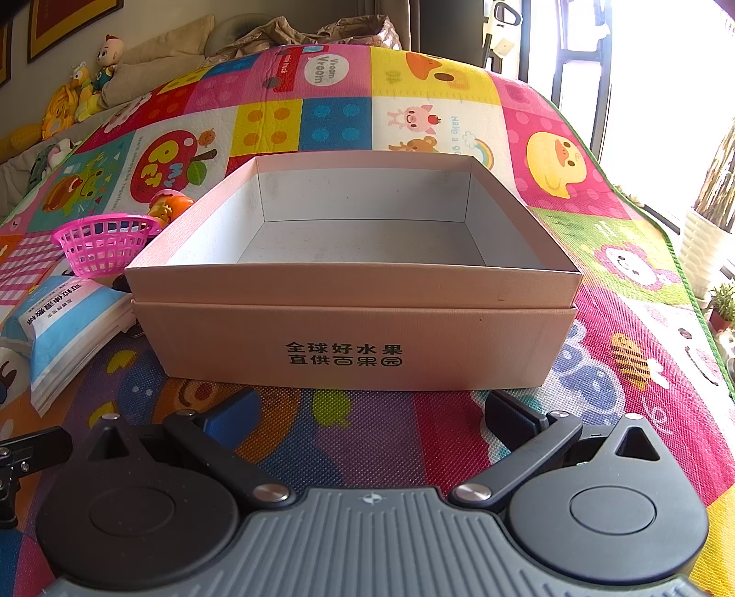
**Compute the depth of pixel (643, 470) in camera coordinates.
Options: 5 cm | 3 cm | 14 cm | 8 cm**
5 cm

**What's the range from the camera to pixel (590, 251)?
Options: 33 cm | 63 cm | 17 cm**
33 cm

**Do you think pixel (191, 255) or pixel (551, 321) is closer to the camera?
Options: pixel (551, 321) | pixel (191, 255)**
pixel (551, 321)

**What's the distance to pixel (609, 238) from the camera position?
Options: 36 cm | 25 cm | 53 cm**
36 cm

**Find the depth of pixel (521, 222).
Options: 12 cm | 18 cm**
18 cm

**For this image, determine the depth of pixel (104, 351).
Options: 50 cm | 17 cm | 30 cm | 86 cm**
17 cm

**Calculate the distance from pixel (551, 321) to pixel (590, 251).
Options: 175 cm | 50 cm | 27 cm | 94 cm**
27 cm

